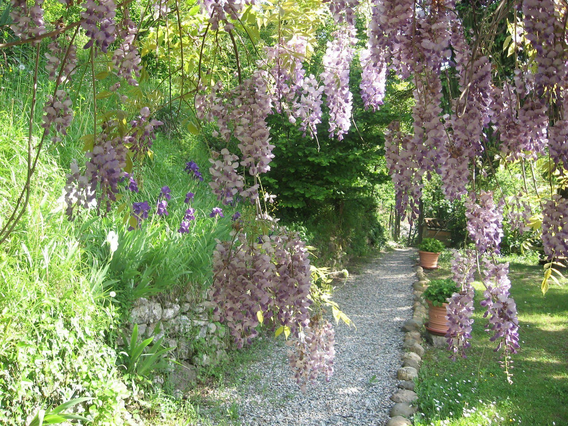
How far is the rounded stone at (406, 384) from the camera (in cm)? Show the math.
Endpoints: (398, 383), (415, 386)
Actual size ≈ 13.3 cm
Apparent size = √((415 − 398)² + (386 − 383)²) = 17 px
Focal length ≈ 440 px
Depth = focal length × actual size ÷ apparent size = 440 × 13.3 ÷ 17 = 344.2 cm
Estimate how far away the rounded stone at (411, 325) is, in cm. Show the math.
Endpoints: (402, 327), (422, 325)
Actual size ≈ 23.2 cm
Apparent size = √((422 − 402)² + (327 − 325)²) = 20 px
Depth = focal length × actual size ÷ apparent size = 440 × 23.2 ÷ 20 = 510.4 cm
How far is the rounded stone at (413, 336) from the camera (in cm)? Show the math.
Endpoints: (404, 336), (421, 336)
Actual size ≈ 17.6 cm
Apparent size = 421 − 404 = 17 px
Depth = focal length × actual size ÷ apparent size = 440 × 17.6 ÷ 17 = 455.5 cm
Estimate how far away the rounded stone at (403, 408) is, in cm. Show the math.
Endpoints: (390, 410), (416, 409)
Actual size ≈ 17.6 cm
Apparent size = √((416 − 390)² + (410 − 409)²) = 26 px
Depth = focal length × actual size ÷ apparent size = 440 × 17.6 ÷ 26 = 297.8 cm
